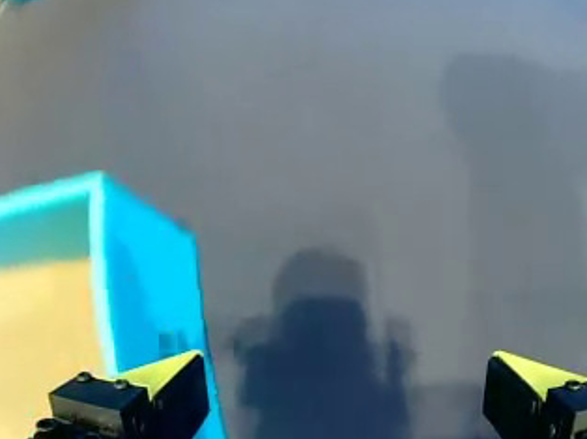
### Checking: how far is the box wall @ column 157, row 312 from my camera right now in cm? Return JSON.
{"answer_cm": 22.2}

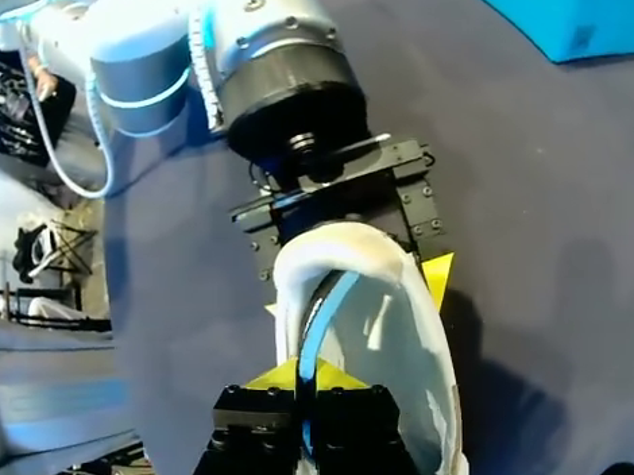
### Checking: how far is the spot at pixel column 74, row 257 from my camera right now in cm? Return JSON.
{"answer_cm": 166.5}

